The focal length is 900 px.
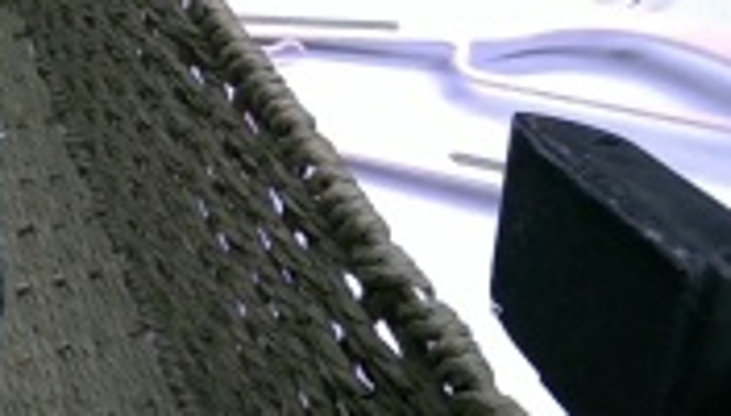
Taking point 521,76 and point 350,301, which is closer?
point 350,301

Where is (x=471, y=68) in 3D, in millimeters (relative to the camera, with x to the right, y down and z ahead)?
(43, -60, 401)

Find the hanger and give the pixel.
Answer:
(600, 60)

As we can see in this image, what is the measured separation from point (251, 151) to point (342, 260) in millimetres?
36

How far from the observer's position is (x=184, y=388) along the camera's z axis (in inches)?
9.71

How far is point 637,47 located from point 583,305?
370mm

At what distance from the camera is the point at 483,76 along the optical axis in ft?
1.298

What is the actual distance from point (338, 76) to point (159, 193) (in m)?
0.159

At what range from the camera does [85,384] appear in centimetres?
24.2

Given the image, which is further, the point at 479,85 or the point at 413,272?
the point at 479,85

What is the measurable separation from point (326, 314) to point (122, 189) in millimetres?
121

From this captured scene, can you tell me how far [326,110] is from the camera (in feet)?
1.185

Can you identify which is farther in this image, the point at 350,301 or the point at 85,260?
the point at 85,260

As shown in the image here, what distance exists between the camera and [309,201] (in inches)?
6.38

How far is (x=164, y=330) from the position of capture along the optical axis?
252mm

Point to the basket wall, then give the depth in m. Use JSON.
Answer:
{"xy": [188, 101], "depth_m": 0.203}

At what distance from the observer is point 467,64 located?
15.80 inches

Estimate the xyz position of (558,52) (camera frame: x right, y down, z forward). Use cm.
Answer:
(8.4, -7.0, 42.4)

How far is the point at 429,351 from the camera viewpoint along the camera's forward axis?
0.139 metres
